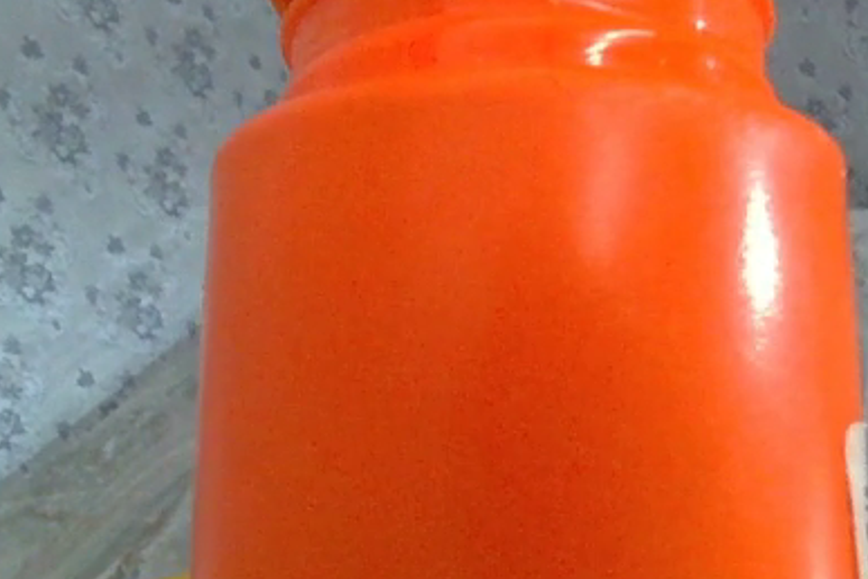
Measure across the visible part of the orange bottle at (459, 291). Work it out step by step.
Physical size ≈ 4.5 cm
Endpoints: (207, 291), (851, 291)
Size in the image = 851 - 207 = 644 px
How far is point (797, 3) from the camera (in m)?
0.637
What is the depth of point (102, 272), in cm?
56.4
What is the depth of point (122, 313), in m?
0.578
